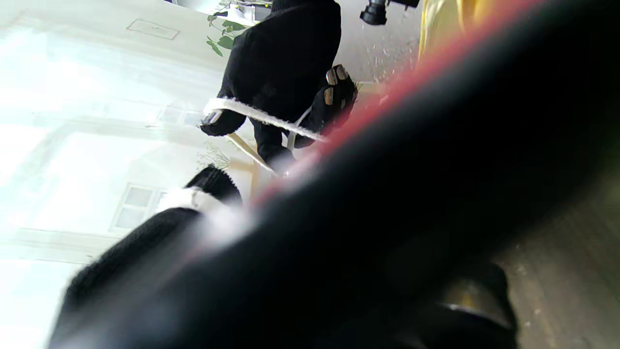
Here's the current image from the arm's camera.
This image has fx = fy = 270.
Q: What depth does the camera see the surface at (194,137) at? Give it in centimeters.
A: Close to 52.9 cm.
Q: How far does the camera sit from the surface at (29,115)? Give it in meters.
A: 0.478 m, roughly.
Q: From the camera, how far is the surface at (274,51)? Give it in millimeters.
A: Roughly 193 mm from the viewpoint.
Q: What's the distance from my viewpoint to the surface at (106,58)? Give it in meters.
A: It's 0.590 m away.
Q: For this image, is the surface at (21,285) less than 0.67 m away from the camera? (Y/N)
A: Y
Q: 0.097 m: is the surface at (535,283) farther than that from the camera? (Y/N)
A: Y
